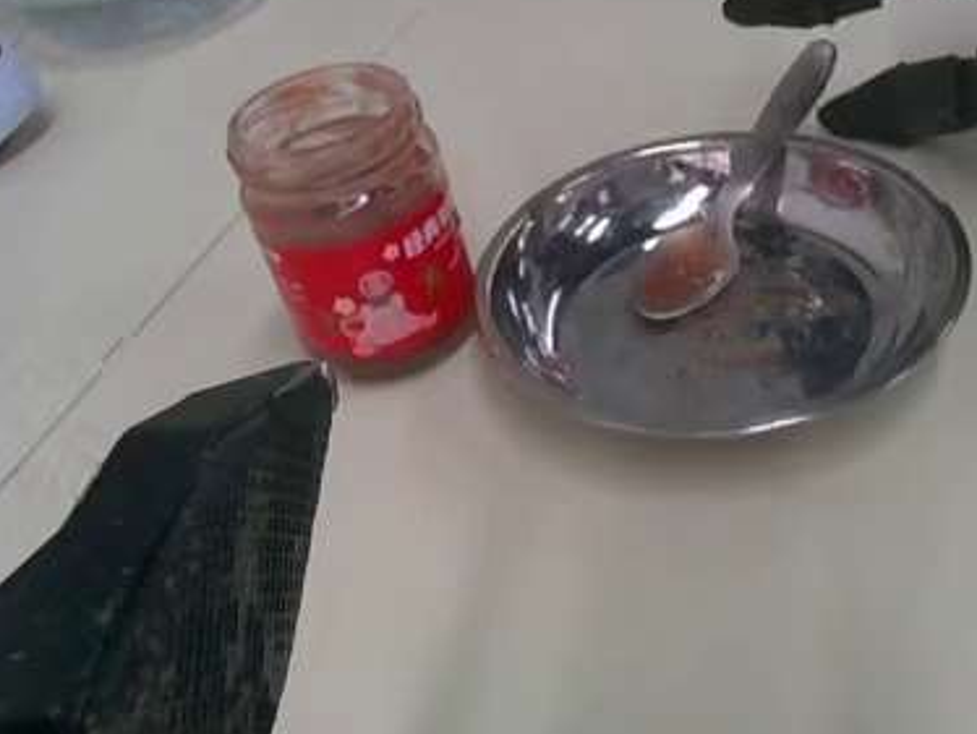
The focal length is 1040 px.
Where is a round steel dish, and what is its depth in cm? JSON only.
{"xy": [865, 312], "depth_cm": 29.3}
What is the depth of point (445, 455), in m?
0.29
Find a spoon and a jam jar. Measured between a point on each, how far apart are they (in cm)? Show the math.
Spoon: pixel (743, 184), depth ≈ 33.4 cm
Jam jar: pixel (356, 215), depth ≈ 27.6 cm
Difference across the image ≈ 11.2 cm
Depth difference = 33.4 − 27.6 = 5.8 cm
Total distance = √(difference across the image² + depth difference²) = √(11.2² + 5.8²) = 12.6 cm
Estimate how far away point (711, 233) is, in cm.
32.9
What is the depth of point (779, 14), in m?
0.32
